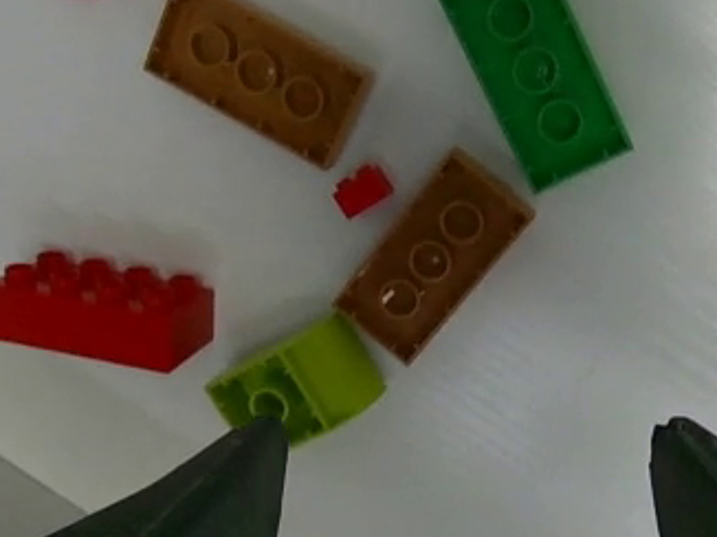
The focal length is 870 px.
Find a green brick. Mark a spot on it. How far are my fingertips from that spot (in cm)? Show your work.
Where the fingertips would meet: at (465, 433), depth ≈ 14.9 cm
Green brick: at (513, 20), depth ≈ 24.2 cm
Forward = object depth − fingertip depth = 24.2 − 14.9 = 9.3 cm
Right of the fingertips ≈ 1.2 cm
Down from the fingertips ≈ -10.2 cm
Distance = √(forward² + right² + down²) = √(9.3² + 1.2² + (-10.2)²) = 13.9 cm
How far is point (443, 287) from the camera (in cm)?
27.0
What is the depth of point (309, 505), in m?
0.314
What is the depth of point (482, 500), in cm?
30.1
